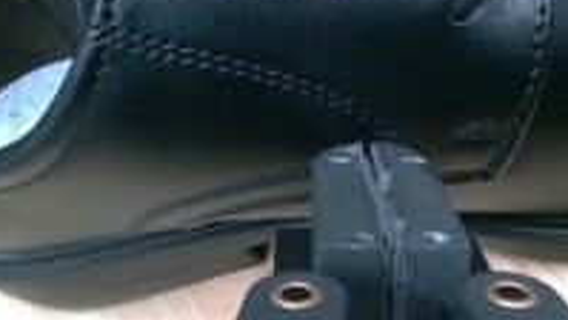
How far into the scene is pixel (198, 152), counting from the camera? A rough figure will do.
About 13 cm.
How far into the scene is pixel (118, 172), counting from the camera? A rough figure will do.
About 13 cm.
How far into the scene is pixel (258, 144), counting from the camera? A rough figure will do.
About 11 cm.
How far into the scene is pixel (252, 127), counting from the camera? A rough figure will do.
About 11 cm.
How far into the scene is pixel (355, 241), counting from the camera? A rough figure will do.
About 8 cm.
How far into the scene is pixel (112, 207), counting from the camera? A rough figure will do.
About 14 cm.
